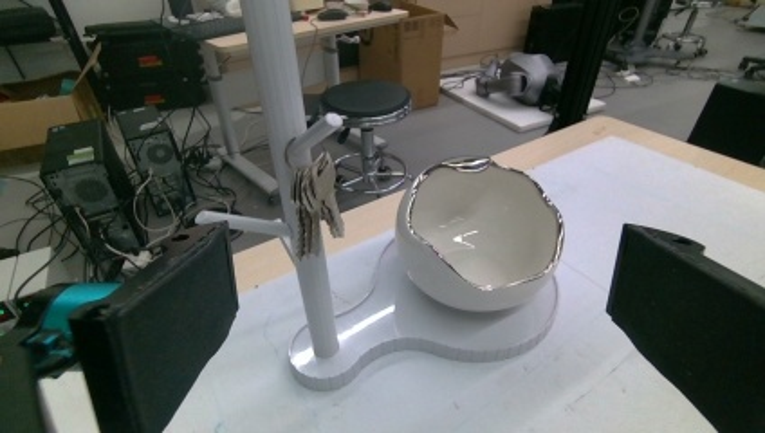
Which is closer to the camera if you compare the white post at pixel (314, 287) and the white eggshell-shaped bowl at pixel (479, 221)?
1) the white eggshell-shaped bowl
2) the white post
2
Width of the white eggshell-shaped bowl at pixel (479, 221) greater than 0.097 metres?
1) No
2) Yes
2
